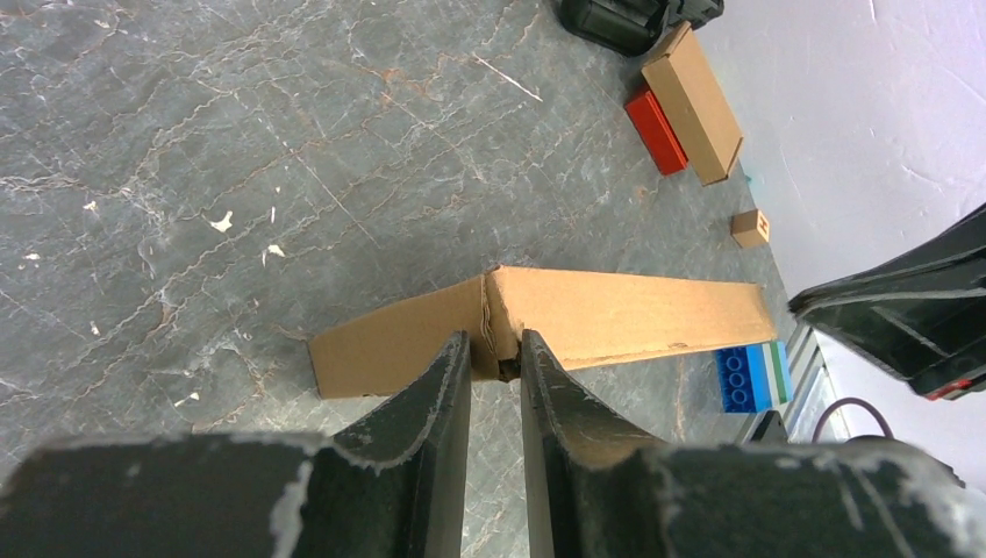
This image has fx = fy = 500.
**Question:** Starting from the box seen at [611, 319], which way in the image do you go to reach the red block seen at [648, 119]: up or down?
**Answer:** up

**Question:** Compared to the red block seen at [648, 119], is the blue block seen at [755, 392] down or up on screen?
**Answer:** down

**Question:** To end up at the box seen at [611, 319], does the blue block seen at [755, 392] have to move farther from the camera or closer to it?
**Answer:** closer

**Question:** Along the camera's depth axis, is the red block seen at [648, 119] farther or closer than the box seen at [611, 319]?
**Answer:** farther

